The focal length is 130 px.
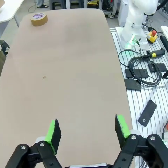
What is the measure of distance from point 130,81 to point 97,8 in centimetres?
194.6

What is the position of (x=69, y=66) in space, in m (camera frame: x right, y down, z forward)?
(-0.066, -0.083, 0.578)

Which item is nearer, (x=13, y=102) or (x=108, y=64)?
(x=13, y=102)

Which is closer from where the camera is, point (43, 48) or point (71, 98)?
point (71, 98)

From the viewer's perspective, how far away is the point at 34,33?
687mm

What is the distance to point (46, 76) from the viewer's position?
0.548 meters

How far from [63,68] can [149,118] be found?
0.514 m

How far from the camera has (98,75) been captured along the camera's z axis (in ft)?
1.835

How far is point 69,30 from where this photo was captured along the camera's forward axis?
0.700 meters

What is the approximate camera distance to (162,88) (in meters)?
0.702

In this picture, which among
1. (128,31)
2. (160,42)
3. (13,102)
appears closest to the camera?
(13,102)

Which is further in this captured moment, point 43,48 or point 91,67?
point 43,48

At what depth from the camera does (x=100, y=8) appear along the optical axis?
6.540 ft

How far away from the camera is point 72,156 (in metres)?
0.401

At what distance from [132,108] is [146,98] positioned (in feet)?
0.369

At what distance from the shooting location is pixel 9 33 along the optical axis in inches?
79.30

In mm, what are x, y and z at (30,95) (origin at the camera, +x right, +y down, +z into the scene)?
(-224, 48, 504)

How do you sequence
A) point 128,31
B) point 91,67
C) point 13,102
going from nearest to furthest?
point 13,102
point 91,67
point 128,31

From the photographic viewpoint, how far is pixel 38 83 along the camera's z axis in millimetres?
531

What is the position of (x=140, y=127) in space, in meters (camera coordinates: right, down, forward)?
(0.300, 0.225, 0.596)

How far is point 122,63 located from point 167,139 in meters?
0.522

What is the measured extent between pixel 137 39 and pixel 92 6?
1.767 m

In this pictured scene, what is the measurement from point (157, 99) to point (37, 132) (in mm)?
666
